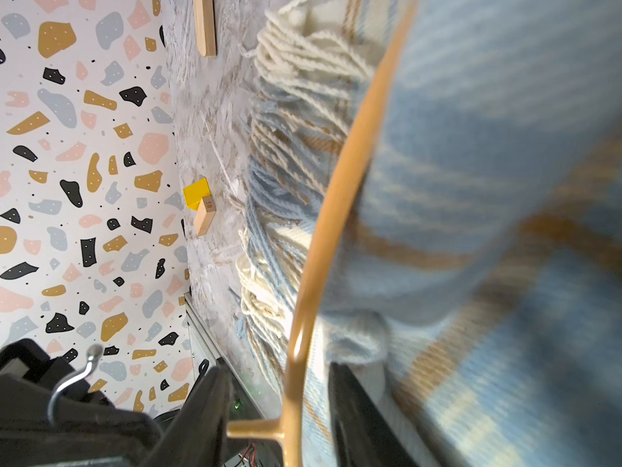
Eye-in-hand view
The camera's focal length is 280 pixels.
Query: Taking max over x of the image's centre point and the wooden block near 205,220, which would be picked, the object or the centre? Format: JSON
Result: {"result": "the centre"}
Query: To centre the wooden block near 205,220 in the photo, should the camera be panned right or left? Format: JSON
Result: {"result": "left"}
